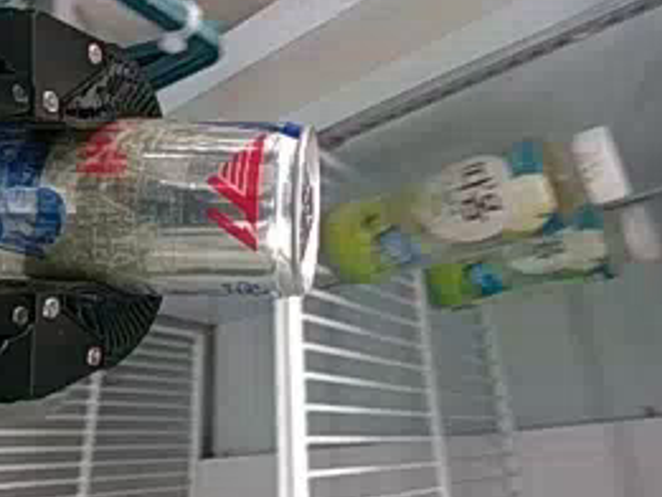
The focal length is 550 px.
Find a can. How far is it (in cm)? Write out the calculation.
Position in the image: (145, 206)
Opposite edges: (96, 279), (100, 126)
Size in pixels = sqrt((100 - 96)^2 + (279 - 126)^2) = 153 px
Physical size ≈ 4.2 cm
Distance from the camera = focal length * physical size / size in pixels = 550 * 4.2 / 153 = 15.1 cm
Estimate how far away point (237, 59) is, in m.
0.329
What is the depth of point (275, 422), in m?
0.727
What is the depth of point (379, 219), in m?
0.333
